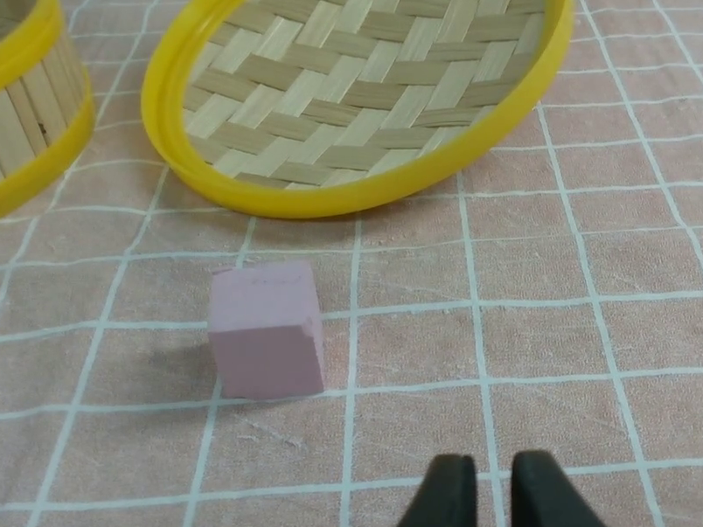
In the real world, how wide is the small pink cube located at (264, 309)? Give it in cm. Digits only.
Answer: 3.6
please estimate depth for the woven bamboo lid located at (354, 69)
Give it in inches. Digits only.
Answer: 16.7
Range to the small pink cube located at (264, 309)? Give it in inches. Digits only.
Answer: 10.4
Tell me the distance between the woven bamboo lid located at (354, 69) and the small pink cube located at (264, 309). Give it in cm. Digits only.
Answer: 20.4
